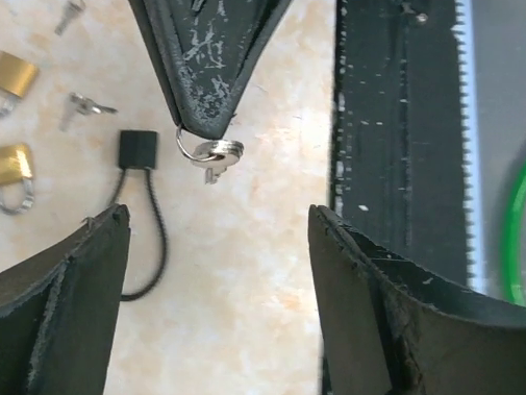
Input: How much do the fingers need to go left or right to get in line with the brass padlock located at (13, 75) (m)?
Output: I'd say 0.179 m to the left.
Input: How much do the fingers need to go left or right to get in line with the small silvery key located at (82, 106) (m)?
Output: I'd say 0.120 m to the left.
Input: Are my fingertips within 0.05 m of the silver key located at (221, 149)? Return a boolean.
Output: true
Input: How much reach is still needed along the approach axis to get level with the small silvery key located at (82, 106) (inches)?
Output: Estimated 8.3 in.
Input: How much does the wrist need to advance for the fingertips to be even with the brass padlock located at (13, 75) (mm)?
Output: 227 mm along the approach axis.
